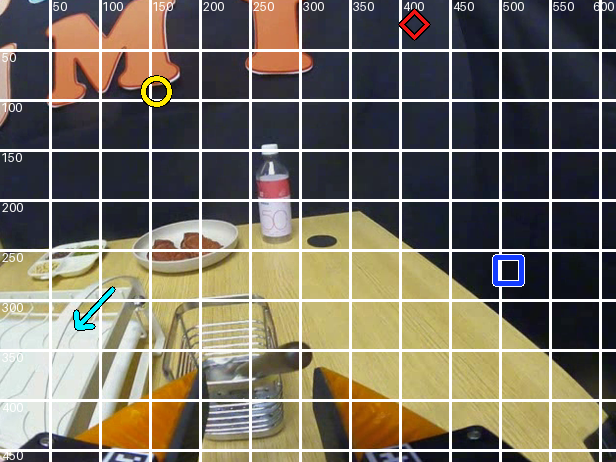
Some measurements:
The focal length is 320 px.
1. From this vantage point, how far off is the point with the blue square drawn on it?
Approx. 72.9 centimetres.
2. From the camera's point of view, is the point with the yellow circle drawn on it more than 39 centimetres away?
Yes.
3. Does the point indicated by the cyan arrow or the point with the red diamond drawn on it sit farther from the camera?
The point with the red diamond drawn on it.
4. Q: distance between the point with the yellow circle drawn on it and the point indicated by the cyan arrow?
Approx. 56.5 centimetres.
